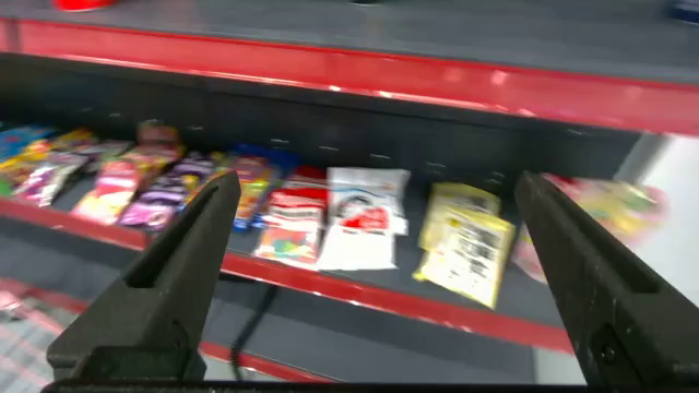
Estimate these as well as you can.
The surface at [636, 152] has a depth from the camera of 0.680 m.
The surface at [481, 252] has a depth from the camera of 0.670 m.
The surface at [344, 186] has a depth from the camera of 0.746 m.
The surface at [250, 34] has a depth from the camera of 0.394 m.
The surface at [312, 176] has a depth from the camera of 0.844 m.
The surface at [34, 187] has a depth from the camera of 0.818 m.
